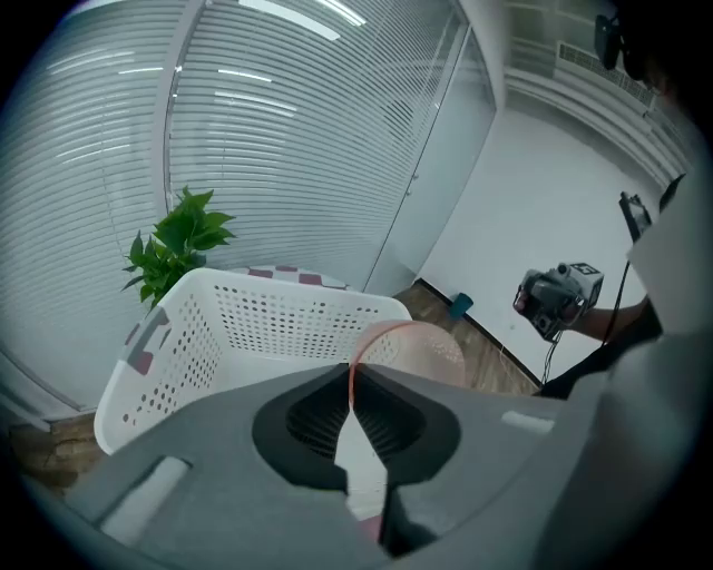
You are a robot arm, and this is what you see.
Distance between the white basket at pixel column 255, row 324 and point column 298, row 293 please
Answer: Approximately 0.110 meters.
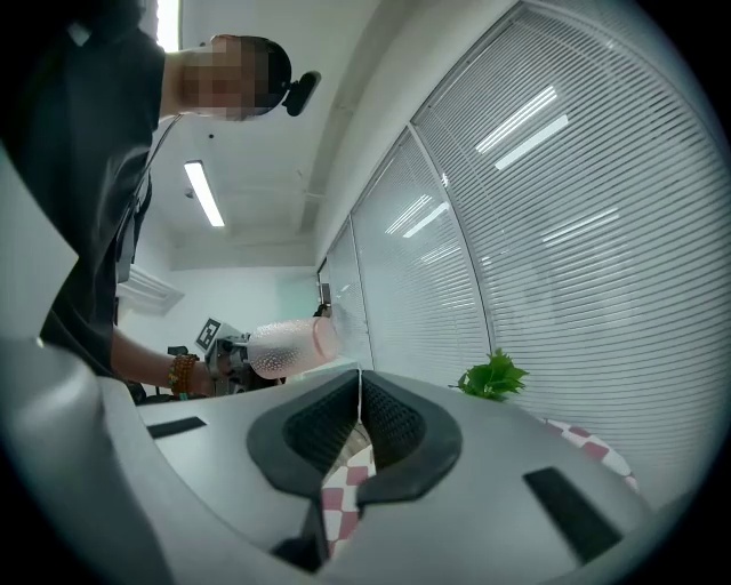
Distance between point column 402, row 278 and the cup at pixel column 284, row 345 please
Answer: Approximately 1.018 meters.
